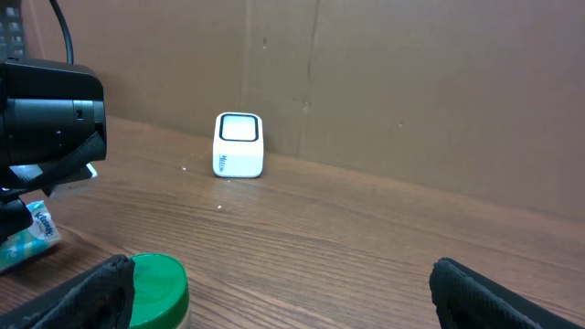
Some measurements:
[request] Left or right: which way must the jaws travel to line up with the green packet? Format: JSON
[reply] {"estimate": "left"}
